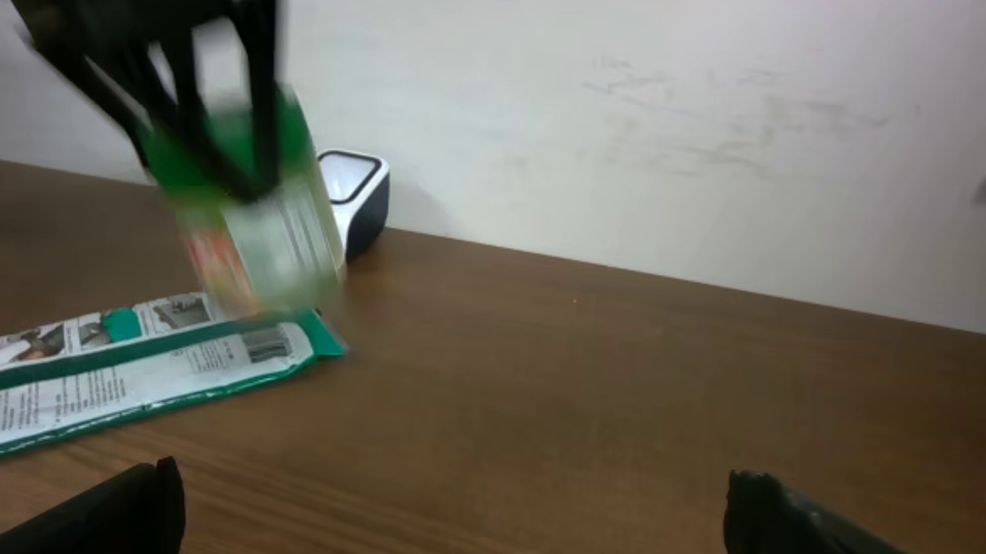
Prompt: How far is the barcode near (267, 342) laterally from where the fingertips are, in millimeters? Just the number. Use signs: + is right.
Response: -128

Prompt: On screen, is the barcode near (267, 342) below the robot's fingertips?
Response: no

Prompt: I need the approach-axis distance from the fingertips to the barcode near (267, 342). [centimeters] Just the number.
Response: 28

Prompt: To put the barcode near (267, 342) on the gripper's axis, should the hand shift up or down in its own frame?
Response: down

